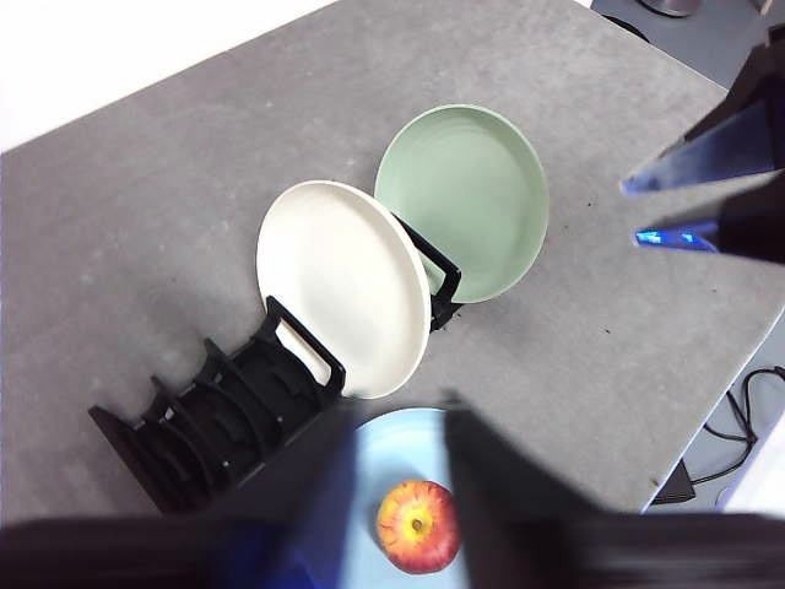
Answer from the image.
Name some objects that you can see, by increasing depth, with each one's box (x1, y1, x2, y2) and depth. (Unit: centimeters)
- red apple: [377, 481, 460, 574], 42.7 cm
- black dish rack: [88, 218, 461, 513], 49.3 cm
- white plate: [256, 180, 431, 399], 51.8 cm
- light blue plate: [340, 409, 470, 589], 52.1 cm
- green plate: [375, 106, 548, 303], 57.9 cm

